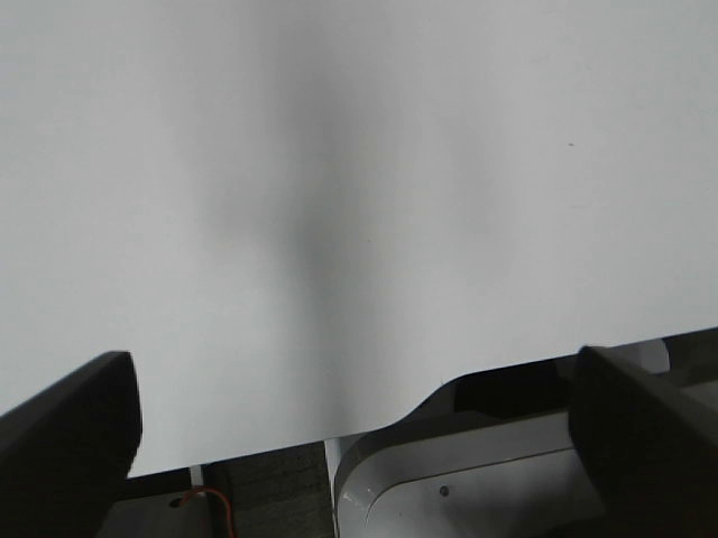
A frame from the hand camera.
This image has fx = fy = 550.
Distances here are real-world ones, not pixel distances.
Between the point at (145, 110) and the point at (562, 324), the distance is 26 centimeters.
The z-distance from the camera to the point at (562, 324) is 32 centimeters.
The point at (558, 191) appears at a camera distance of 31 centimeters.
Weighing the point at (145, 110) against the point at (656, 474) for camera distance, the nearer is the point at (656, 474).
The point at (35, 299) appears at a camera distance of 28 centimeters.
